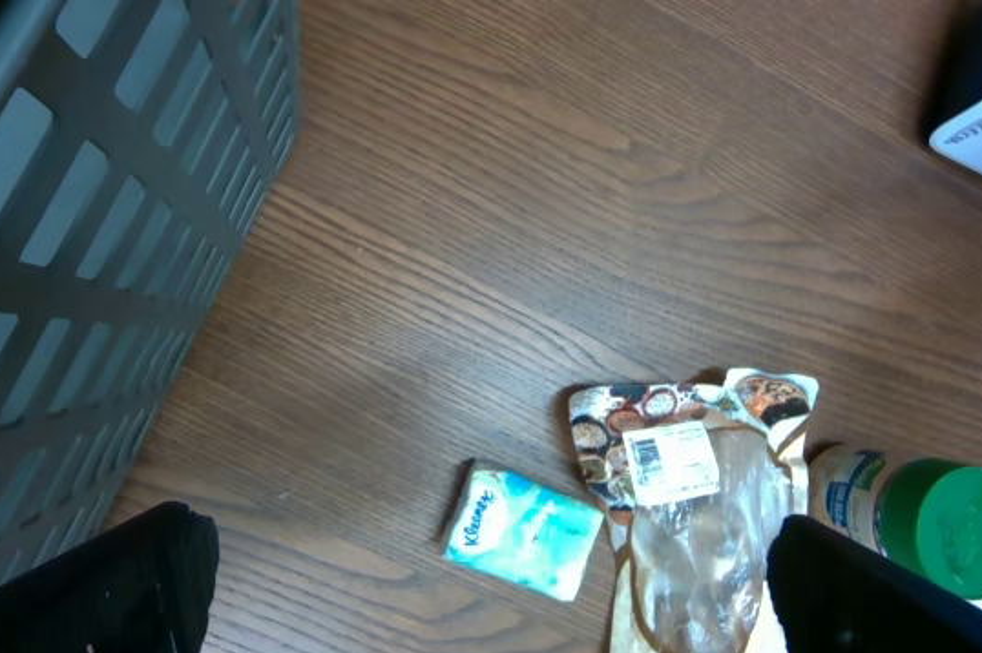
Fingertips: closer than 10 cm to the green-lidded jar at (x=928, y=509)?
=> nope
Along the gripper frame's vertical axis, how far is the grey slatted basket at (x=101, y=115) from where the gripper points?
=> The vertical component of the grey slatted basket at (x=101, y=115)'s offset from the gripper axis, in the wrist image, is 5.8 cm up.
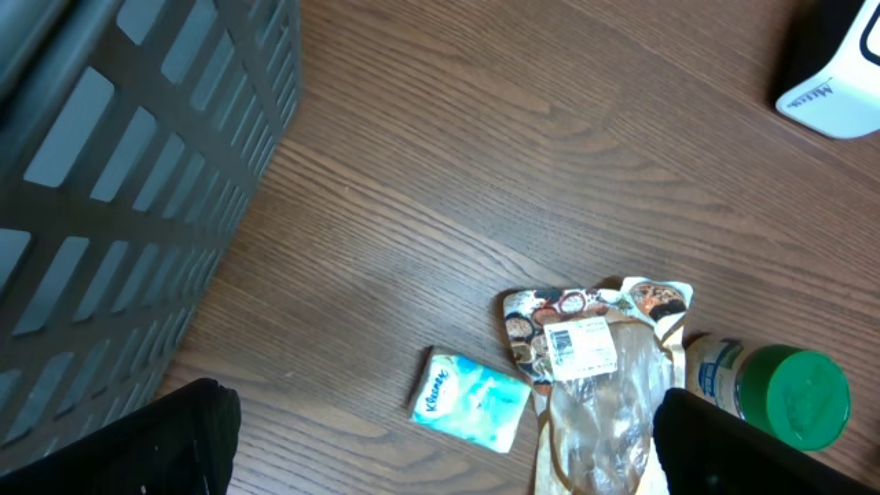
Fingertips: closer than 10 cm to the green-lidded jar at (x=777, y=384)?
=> nope
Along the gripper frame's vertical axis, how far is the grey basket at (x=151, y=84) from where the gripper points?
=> The vertical component of the grey basket at (x=151, y=84)'s offset from the gripper axis, in the wrist image, is 5.9 cm up.
